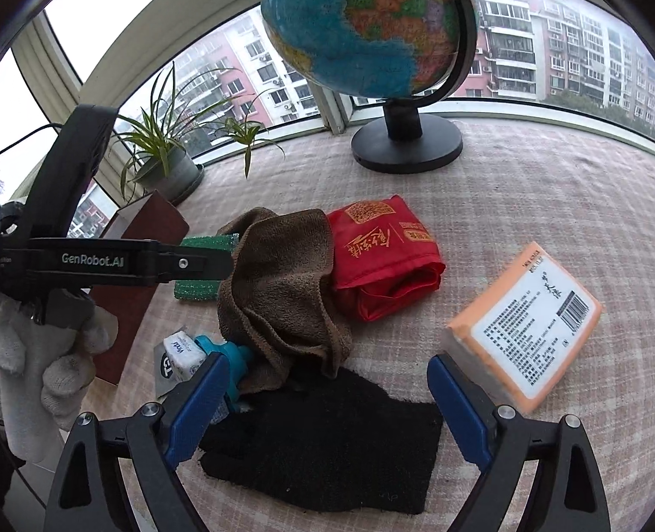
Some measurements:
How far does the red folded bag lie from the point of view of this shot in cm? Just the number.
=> 20.1
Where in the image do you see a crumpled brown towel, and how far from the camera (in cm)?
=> (284, 293), 19.3 centimeters
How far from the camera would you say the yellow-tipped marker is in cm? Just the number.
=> Yellow-tipped marker not found
